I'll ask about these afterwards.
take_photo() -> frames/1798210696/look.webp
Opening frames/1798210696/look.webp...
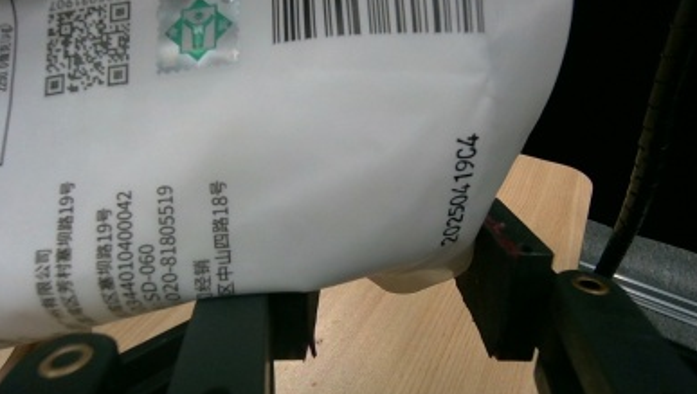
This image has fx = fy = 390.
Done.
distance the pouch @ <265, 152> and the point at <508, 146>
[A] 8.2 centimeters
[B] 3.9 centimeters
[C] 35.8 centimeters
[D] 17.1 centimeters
[B] 3.9 centimeters
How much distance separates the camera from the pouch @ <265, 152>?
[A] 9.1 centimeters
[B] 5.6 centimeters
[B] 5.6 centimeters
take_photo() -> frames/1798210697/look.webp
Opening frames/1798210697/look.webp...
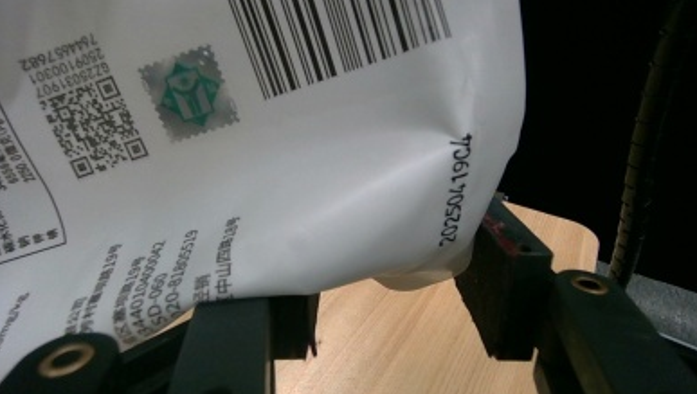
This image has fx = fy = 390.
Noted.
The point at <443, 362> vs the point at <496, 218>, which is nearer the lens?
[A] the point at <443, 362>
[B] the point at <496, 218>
[B] the point at <496, 218>
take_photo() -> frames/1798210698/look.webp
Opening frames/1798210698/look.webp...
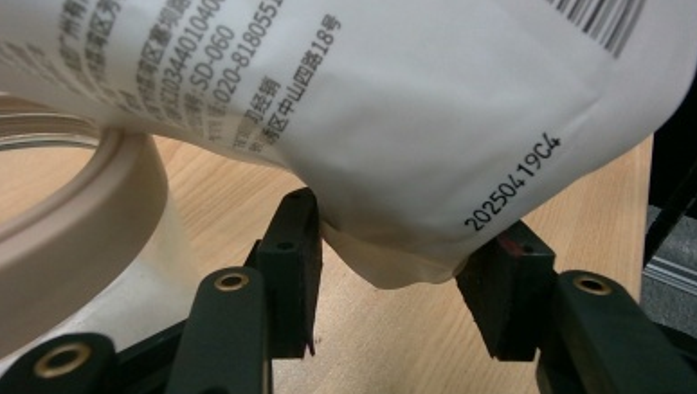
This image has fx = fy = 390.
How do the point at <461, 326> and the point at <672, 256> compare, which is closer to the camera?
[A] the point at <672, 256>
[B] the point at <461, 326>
[B] the point at <461, 326>
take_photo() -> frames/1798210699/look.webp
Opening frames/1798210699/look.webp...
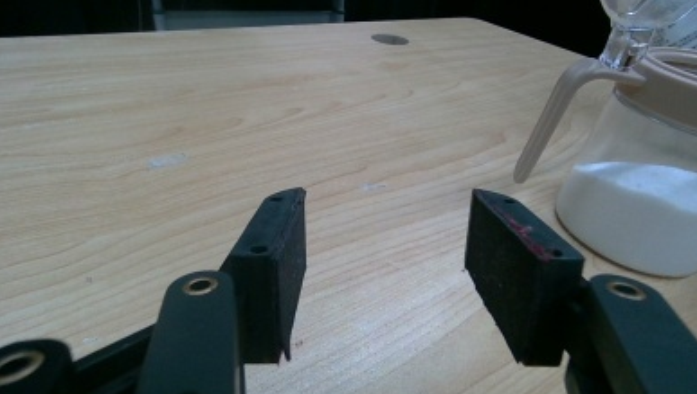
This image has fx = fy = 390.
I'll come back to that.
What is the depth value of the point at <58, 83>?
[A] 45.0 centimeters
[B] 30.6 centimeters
[B] 30.6 centimeters
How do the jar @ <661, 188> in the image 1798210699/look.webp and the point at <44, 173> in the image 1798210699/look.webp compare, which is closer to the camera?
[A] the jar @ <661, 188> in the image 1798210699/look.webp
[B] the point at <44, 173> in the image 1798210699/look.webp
[A] the jar @ <661, 188> in the image 1798210699/look.webp
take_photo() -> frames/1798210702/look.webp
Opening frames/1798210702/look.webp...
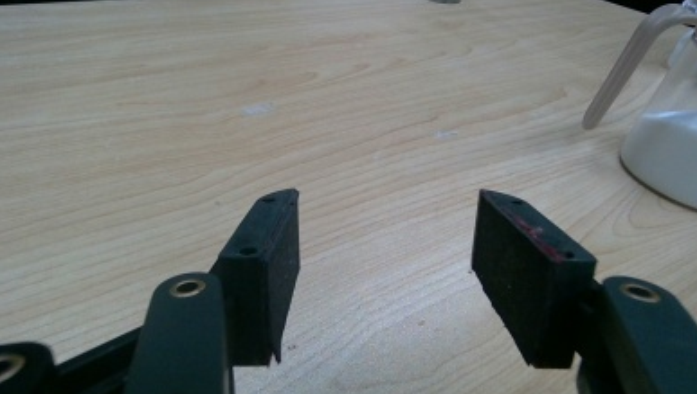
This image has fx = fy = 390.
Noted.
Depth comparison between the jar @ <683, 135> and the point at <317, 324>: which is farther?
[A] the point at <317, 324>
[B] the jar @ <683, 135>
[B] the jar @ <683, 135>
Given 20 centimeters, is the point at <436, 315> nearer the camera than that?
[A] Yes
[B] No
[A] Yes
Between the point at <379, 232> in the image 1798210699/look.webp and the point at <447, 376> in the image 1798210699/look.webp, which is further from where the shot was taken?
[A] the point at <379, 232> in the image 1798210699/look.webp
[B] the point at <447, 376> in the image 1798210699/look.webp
[A] the point at <379, 232> in the image 1798210699/look.webp
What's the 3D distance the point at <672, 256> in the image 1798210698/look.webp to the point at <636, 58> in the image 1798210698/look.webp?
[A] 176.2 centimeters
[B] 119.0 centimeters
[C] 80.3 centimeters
[B] 119.0 centimeters
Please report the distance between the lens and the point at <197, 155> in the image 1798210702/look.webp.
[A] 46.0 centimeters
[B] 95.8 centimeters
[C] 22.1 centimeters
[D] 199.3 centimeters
[C] 22.1 centimeters
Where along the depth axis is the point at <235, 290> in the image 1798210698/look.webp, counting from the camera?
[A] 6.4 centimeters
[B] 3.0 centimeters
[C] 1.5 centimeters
[A] 6.4 centimeters
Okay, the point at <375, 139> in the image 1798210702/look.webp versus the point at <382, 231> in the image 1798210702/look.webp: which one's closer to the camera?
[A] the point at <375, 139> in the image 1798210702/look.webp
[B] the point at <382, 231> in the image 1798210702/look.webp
[B] the point at <382, 231> in the image 1798210702/look.webp
